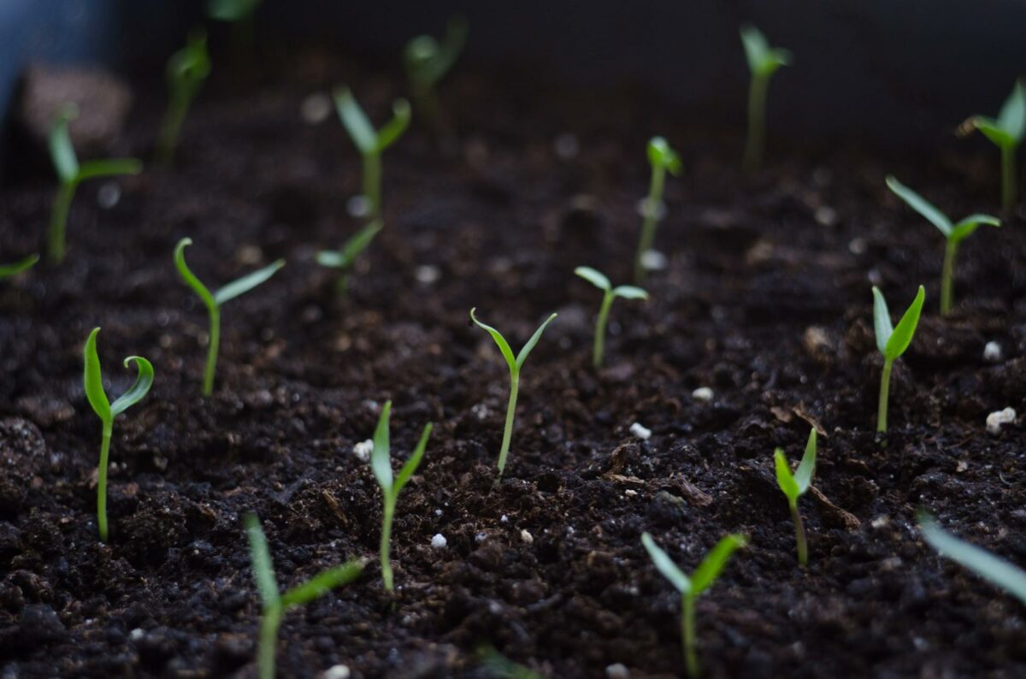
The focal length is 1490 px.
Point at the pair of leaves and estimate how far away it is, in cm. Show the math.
Position in the image: (703, 569)
Edge pixels: (657, 569), (747, 543)
Span in the image = sqrt((747 - 657)^2 + (569 - 543)^2) = 94 px
True span: about 1.7 cm
Depth = focal length * true span / span in the image = 1490 * 1.7 / 94 = 26.9 cm
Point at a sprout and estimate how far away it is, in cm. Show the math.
Position in the image: (109, 412)
Edge pixels: (98, 328), (101, 540)
Span in the image = sqrt((101 - 98)^2 + (540 - 328)^2) = 212 px
True span: about 4.3 cm
Depth = focal length * true span / span in the image = 1490 * 4.3 / 212 = 30.2 cm
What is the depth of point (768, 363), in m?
0.349
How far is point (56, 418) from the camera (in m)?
0.340
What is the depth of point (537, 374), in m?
0.355
